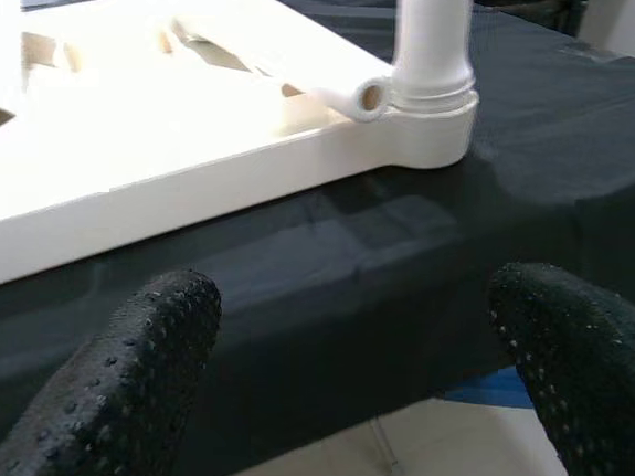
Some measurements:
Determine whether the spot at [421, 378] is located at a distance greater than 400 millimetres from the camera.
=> No.
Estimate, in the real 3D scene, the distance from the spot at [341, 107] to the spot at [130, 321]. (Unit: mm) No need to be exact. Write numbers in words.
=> One hundred ninety millimetres.
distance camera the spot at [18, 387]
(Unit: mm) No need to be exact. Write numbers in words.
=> One hundred ninety-five millimetres.
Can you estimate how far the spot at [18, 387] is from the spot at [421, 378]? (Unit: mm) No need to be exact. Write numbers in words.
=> One hundred ninety-nine millimetres.
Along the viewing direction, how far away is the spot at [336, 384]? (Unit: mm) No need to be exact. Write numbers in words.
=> Two hundred thirty-five millimetres.
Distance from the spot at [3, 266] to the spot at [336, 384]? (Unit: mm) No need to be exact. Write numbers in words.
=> One hundred eighty-two millimetres.
